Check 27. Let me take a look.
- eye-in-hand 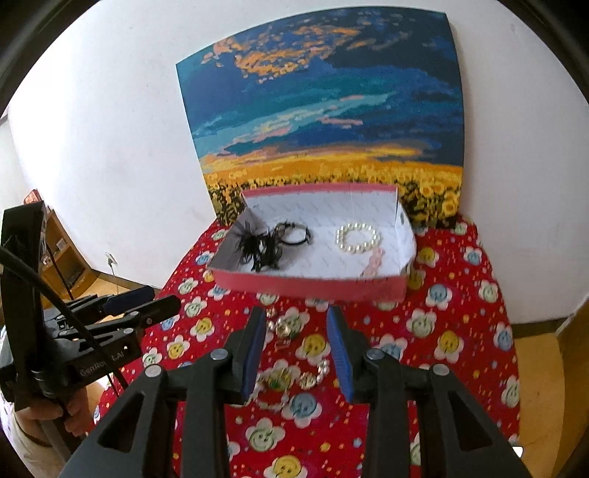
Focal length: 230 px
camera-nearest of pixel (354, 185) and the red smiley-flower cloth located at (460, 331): The red smiley-flower cloth located at (460, 331).
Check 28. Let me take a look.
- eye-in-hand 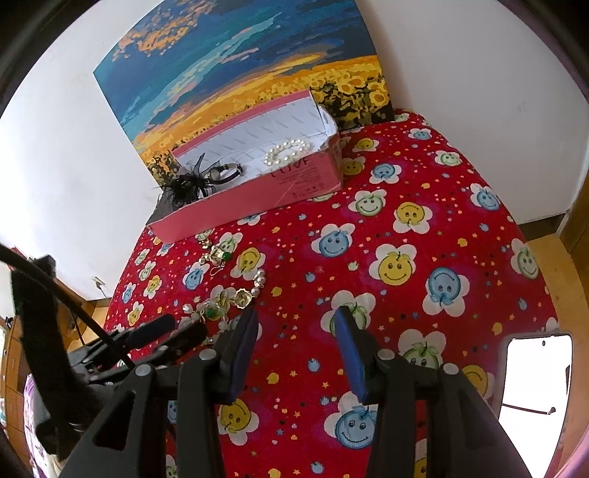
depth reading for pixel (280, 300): 18.1 centimetres.
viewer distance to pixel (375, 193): 20.8 centimetres.
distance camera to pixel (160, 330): 18.3 centimetres.
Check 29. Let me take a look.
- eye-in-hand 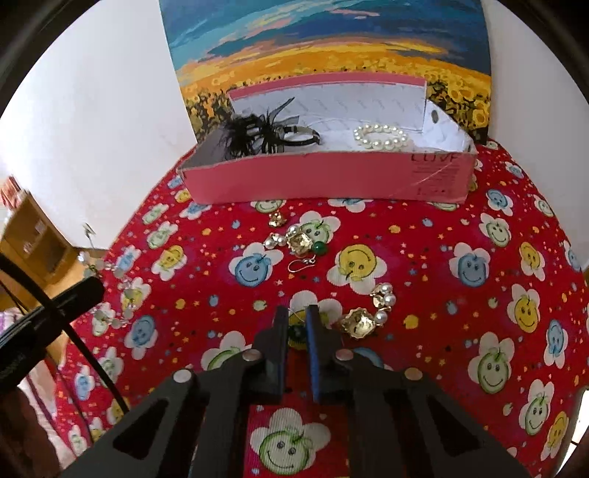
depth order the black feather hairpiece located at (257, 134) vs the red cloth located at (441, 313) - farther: The black feather hairpiece.
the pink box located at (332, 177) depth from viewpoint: 16.8 centimetres.
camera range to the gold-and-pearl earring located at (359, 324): 11.9 centimetres.
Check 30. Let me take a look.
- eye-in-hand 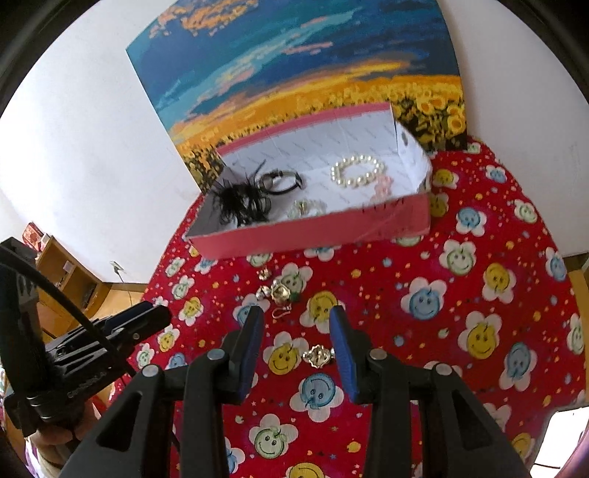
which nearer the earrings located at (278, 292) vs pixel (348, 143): The earrings located at (278, 292).
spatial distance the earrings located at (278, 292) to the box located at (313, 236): 6.3 centimetres.
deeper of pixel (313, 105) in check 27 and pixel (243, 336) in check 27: Pixel (313, 105) in check 27.
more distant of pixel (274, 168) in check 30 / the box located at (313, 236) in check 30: Pixel (274, 168) in check 30.
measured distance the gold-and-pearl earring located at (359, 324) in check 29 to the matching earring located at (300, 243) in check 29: 7.2 centimetres.
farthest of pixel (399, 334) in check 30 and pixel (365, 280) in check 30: Pixel (365, 280) in check 30.
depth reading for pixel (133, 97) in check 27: 35.3 centimetres.
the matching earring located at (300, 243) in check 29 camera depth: 16.3 centimetres.
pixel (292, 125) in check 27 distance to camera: 31.9 centimetres.
